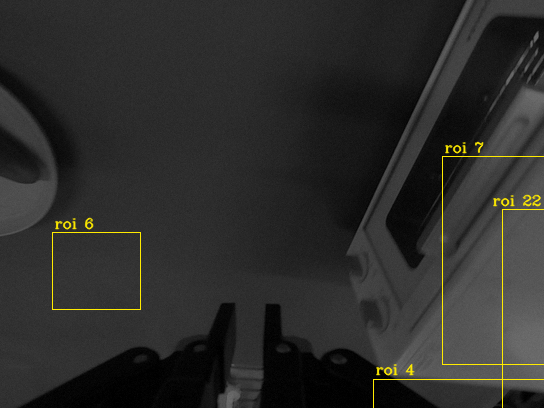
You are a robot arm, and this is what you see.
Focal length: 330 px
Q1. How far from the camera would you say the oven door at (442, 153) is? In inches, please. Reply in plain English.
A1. That's 14.5 inches.

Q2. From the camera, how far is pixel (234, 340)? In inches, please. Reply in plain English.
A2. About 6.7 inches from the camera.

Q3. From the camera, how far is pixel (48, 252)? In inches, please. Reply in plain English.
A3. It's 18.2 inches away.

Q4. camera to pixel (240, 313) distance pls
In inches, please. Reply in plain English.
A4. Its depth is about 22.1 inches.

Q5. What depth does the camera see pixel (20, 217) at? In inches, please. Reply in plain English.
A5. Approximately 15.9 inches.

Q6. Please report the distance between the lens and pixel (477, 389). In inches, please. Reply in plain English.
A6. 30.1 inches.

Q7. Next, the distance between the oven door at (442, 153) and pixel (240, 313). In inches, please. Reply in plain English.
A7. It's about 15.7 inches.

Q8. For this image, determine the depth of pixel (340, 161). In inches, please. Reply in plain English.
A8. About 16.5 inches.

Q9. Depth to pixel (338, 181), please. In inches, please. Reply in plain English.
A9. I'd say 17.1 inches.

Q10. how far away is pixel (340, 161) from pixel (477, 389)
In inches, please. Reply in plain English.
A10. roughly 28.3 inches

